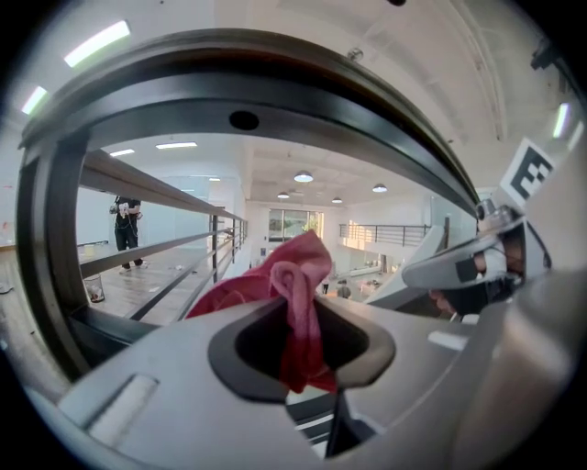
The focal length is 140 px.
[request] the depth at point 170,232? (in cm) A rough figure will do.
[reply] ~328 cm.
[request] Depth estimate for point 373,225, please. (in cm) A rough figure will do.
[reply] ~583 cm.
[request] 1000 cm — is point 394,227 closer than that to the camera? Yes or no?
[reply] Yes.
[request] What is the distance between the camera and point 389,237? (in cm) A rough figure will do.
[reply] ~512 cm.
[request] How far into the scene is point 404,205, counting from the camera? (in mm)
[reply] ~4655 mm.
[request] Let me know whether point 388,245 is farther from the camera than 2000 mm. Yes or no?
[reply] Yes.
